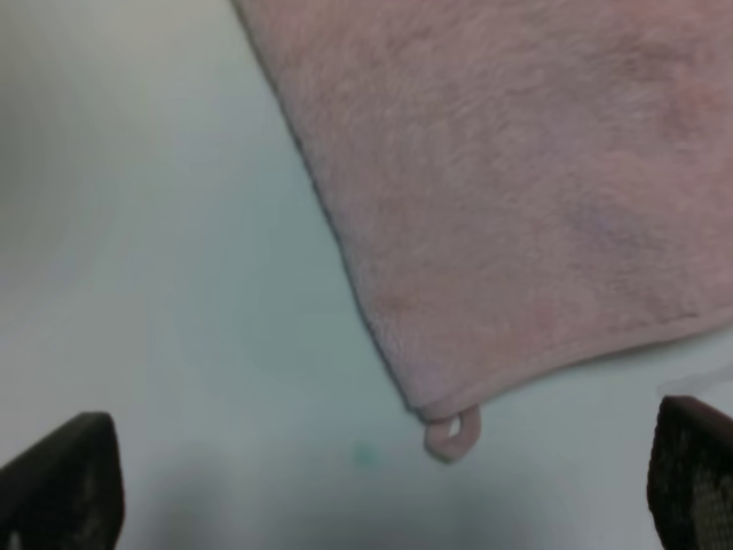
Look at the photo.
Q1. Could you estimate how far pixel (665,378) is from the camera? Roughly is fine.
A1. 0.24 meters.

Q2. How much distance lies between pixel (340,516) and pixel (99,91), point to point? Roughly is fine.
A2. 0.16 meters.

Q3. Identify the one closer to the camera: pixel (340,516) or pixel (99,91).
A3. Pixel (99,91).

Q4. Check: pixel (411,21) nearer than 0.09 meters to camera? Return a boolean.
A4. False

Q5. quick q: pixel (419,398) under 0.51 meters from the cam? Return a boolean.
A5. True

Q6. Quick one: depth of pixel (472,359)? Roughly is fine.
A6. 0.21 meters.

